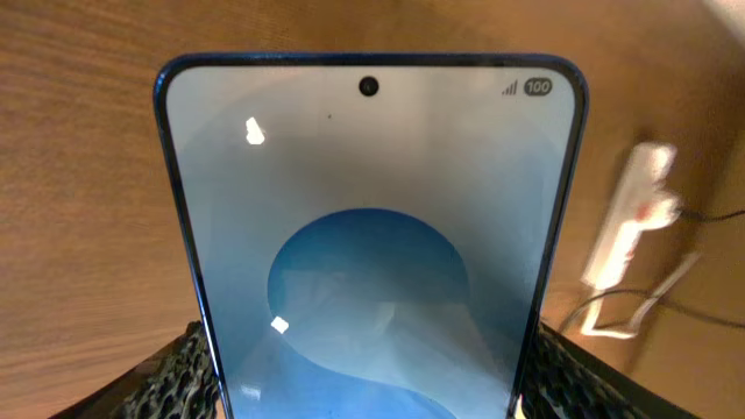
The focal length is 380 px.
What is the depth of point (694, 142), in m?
0.606
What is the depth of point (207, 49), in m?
0.206
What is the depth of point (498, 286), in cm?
7.9
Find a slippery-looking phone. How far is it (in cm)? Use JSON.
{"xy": [370, 168], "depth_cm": 6.8}
